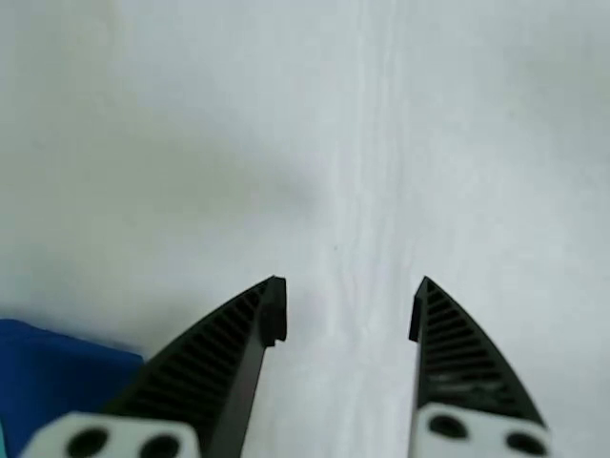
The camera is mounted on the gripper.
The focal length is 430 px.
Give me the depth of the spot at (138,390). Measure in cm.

8.4 cm from the camera.

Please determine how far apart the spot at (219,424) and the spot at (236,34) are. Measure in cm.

Close to 14.2 cm.

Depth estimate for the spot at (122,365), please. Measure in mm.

188 mm from the camera.

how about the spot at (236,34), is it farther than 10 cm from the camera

yes

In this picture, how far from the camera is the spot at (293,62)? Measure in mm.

Approximately 167 mm.

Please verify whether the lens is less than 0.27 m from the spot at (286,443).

yes

